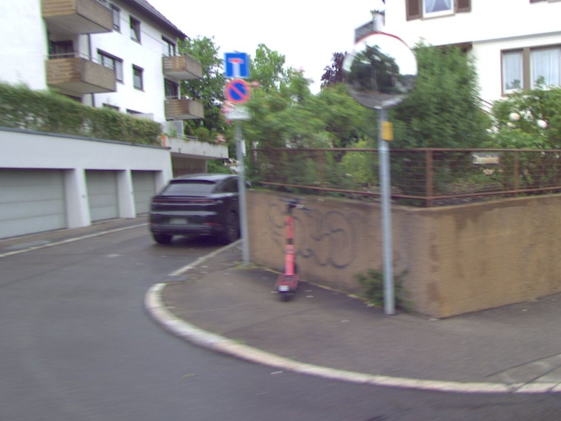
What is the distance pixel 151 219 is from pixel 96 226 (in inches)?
276

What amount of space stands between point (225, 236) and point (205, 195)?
112 cm

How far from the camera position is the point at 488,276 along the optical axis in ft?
20.6

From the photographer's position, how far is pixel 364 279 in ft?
21.8

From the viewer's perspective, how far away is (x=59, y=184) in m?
17.7

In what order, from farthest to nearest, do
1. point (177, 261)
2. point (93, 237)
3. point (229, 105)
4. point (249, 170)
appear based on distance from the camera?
point (93, 237)
point (177, 261)
point (249, 170)
point (229, 105)

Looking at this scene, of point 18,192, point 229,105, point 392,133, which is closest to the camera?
point 392,133

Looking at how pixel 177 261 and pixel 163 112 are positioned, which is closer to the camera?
pixel 177 261

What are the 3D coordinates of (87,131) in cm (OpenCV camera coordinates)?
(-728, -288, 1946)

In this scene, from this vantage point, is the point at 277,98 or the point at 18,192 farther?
the point at 18,192

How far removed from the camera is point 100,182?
792 inches

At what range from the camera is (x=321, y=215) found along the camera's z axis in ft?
24.1

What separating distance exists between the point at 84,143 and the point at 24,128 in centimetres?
310

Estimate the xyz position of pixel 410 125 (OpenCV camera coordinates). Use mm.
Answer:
(1748, -1096, 6612)

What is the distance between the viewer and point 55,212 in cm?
1751

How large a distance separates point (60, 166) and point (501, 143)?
14.4 metres

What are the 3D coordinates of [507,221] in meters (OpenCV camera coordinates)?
(3.05, 0.14, 6.51)

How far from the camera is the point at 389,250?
20.6 feet

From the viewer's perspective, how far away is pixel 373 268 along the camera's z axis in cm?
651

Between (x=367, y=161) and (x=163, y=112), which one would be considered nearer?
(x=367, y=161)

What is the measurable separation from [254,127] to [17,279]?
4.51 metres

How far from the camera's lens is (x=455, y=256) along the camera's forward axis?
586cm

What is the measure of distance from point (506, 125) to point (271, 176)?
4.10 m
